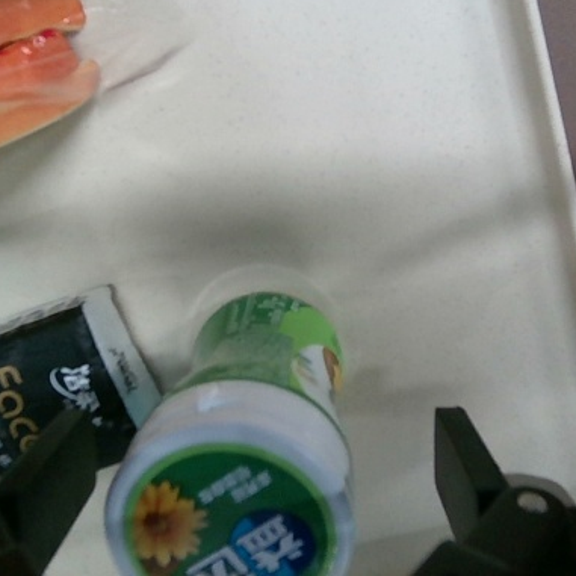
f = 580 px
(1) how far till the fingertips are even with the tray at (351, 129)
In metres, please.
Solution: 0.042 m along the approach axis.
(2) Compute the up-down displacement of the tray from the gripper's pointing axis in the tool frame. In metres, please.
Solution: Approximately 0.076 m up.
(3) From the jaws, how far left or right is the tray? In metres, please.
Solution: Roughly 0.024 m to the right.
